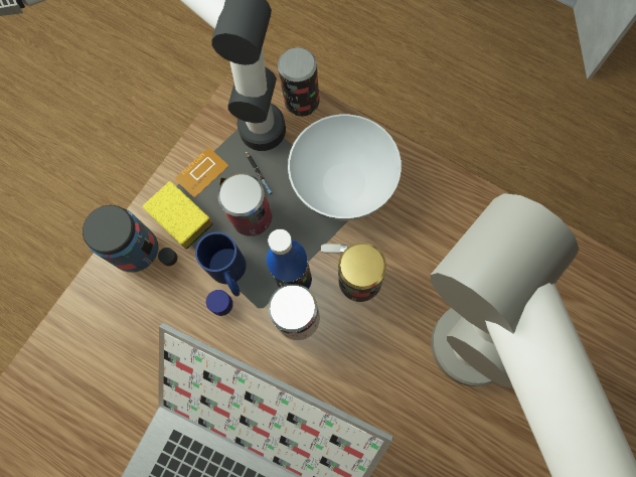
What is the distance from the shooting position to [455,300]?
572 mm

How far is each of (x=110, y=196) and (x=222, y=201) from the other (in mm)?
940

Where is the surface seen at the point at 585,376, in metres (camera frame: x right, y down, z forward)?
(0.253, 0.131, 0.507)

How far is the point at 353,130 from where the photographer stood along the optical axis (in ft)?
3.20

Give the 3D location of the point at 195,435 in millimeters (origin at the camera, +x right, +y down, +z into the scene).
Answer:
(-194, 312, 866)

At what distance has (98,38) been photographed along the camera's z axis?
1.85 meters

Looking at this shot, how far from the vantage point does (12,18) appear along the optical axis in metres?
1.89

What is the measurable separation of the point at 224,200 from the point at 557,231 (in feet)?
1.71

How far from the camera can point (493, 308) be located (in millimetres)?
507

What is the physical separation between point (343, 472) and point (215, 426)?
21.2 centimetres

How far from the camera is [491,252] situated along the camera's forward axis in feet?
1.71

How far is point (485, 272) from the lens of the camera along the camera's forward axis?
512mm

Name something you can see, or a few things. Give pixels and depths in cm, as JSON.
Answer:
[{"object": "laptop", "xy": [234, 467], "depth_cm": 84.8}, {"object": "jar", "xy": [120, 239], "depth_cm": 85.5}, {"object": "cap", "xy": [167, 257], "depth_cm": 95.0}, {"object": "card", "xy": [201, 172], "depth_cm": 101.3}]

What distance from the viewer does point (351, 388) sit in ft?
2.91

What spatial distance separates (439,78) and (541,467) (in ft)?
4.15
